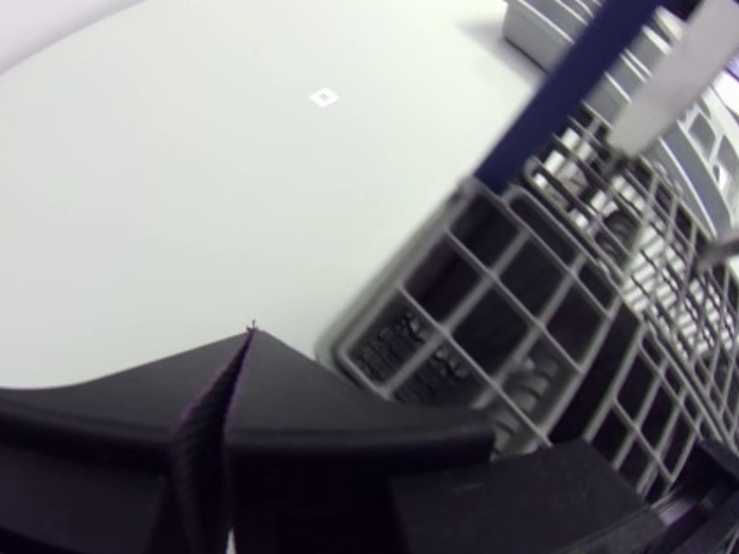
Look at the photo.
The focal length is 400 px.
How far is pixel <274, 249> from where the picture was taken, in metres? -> 0.218 metres.
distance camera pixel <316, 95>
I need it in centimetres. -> Estimated at 27.5 centimetres.
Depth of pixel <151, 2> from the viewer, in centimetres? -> 30.6 centimetres from the camera.
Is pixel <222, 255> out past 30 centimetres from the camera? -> No
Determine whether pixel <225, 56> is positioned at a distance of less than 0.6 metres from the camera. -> Yes
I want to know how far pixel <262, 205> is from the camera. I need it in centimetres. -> 22.8 centimetres.
